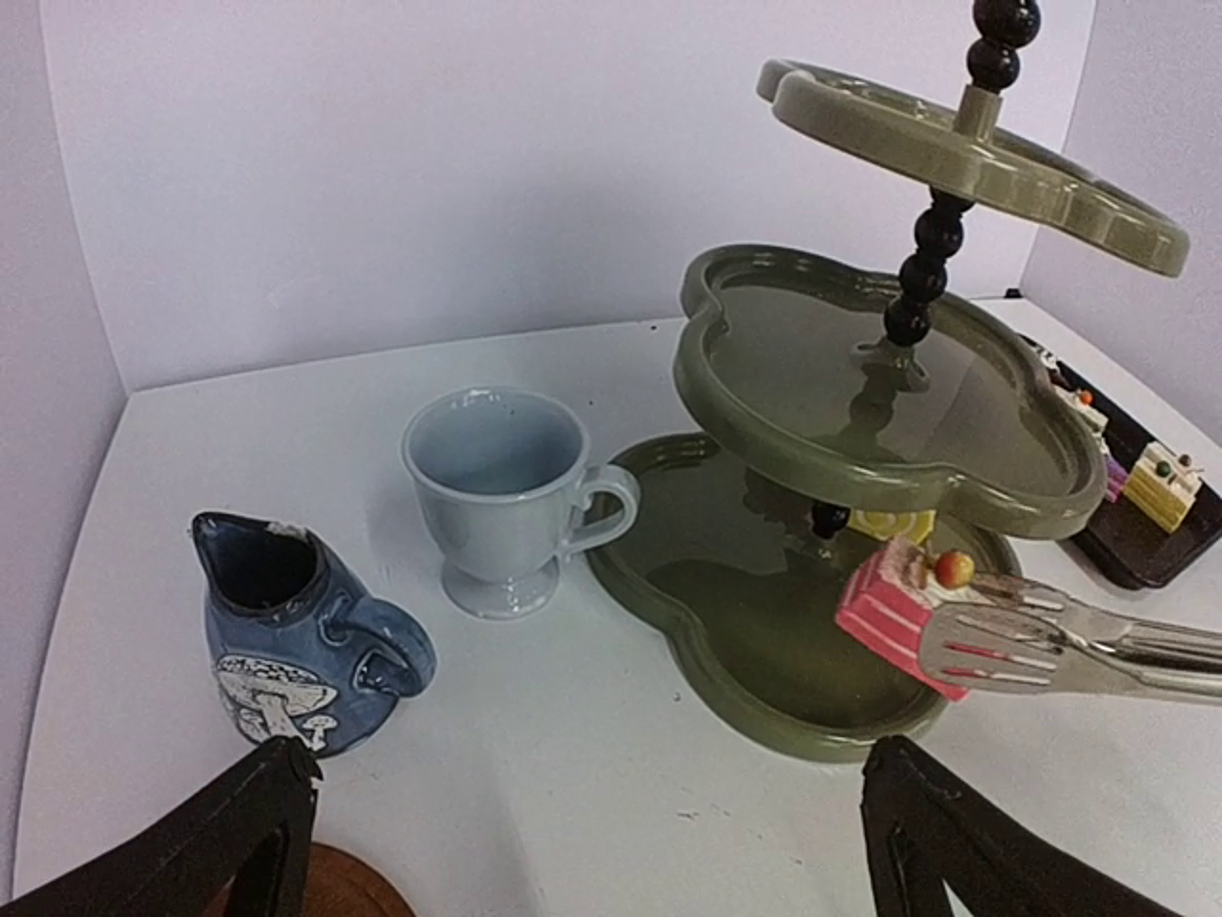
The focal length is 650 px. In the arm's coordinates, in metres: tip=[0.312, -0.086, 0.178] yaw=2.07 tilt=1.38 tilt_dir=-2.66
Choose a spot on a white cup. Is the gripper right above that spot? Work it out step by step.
White cup: pixel (493, 457)
Spot straight below the gripper: below the image
Offset right in the image ≈ -0.044 m
Offset up in the image ≈ 0.228 m
Image right, in the arm's axes = (cos(yaw), sin(yaw)) = (cos(2.07), sin(2.07)) = (-0.479, 0.878)
Image up, in the arm's axes = (-sin(yaw), cos(yaw)) = (-0.878, -0.479)
Move = offset right × image right + offset up × image up = -0.044 × (-0.479, 0.878) + 0.228 × (-0.878, -0.479) = (-0.179, -0.148) m
Target = tip + move = (0.312, -0.086) + (-0.179, -0.148) = (0.133, -0.234) m
Length of the move = √((-0.179)² + (-0.148)²) = 0.232 m
Lined up (within 0.02 m)? 0.232 ≥ 0.02, so no
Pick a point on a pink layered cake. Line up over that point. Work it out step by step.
Pink layered cake: pixel (892, 593)
Spot straight below the gripper: below the image
Offset right in the image ≈ 0.114 m
Offset up in the image ≈ 0.098 m
Image right, in the arm's axes = (cos(yaw), sin(yaw)) = (cos(2.07), sin(2.07)) = (-0.479, 0.878)
Image up, in the arm's axes = (-sin(yaw), cos(yaw)) = (-0.878, -0.479)
Move = offset right × image right + offset up × image up = 0.114 × (-0.479, 0.878) + 0.098 × (-0.878, -0.479) = (-0.141, 0.053) m
Target = tip + move = (0.312, -0.086) + (-0.141, 0.053) = (0.171, -0.033) m
Length of the move = √((-0.141)² + 0.053²) = 0.151 m
Lined up before moving (within 0.02 m)? 0.151 ≥ 0.02, so no
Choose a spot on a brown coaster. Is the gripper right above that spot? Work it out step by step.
Brown coaster: pixel (346, 887)
Spot straight below the gripper: below the image
Offset right in the image ≈ -0.085 m
Offset up in the image ≈ 0.019 m
Image right, in the arm's axes = (cos(yaw), sin(yaw)) = (cos(2.07), sin(2.07)) = (-0.479, 0.878)
Image up, in the arm's axes = (-sin(yaw), cos(yaw)) = (-0.878, -0.479)
Move = offset right × image right + offset up × image up = -0.085 × (-0.479, 0.878) + 0.019 × (-0.878, -0.479) = (0.024, -0.084) m
Target = tip + move = (0.312, -0.086) + (0.024, -0.084) = (0.336, -0.170) m
Length of the move = √(0.024² + (-0.084)²) = 0.087 m
Lined up (within 0.02 m)? 0.087 ≥ 0.02, so no
